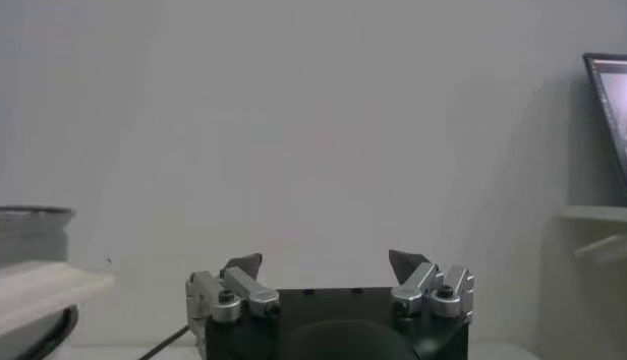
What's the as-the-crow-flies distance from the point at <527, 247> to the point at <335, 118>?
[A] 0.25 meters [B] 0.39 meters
B
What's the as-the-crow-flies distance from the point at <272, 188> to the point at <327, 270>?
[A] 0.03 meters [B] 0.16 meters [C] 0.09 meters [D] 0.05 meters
B
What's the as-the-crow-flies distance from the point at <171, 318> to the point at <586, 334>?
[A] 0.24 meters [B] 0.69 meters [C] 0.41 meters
B
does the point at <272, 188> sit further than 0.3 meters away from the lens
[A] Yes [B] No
A
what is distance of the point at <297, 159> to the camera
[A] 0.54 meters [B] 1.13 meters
A
